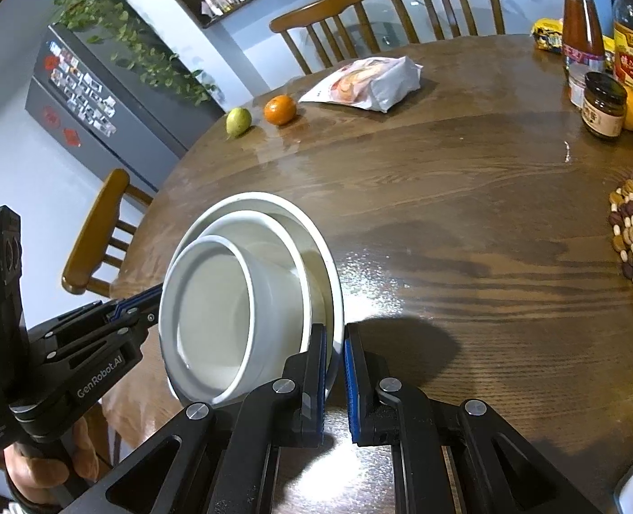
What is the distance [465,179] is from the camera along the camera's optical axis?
0.249 meters

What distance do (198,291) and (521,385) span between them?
23.3cm

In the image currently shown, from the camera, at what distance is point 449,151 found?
277mm

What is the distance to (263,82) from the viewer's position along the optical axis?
140.7 cm

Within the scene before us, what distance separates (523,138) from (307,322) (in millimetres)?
315

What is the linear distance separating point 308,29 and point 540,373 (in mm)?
1370

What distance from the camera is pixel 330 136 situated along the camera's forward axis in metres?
0.394

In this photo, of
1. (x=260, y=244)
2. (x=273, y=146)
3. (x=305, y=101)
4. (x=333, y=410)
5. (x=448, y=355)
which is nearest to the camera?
(x=260, y=244)

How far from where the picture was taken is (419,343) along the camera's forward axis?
20.1cm

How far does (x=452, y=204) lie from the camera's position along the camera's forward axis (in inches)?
9.61

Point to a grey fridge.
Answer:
(91, 100)

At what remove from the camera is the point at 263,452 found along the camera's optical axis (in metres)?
0.055

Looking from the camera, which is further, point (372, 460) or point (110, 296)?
point (110, 296)

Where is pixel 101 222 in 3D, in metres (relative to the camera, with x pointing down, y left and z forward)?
(-0.100, 0.631, 0.635)

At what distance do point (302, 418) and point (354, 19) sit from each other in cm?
146.8

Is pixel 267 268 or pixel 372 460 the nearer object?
pixel 267 268

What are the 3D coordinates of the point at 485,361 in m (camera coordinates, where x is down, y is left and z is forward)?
(0.077, -0.124, 0.168)

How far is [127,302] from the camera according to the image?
15.7 centimetres
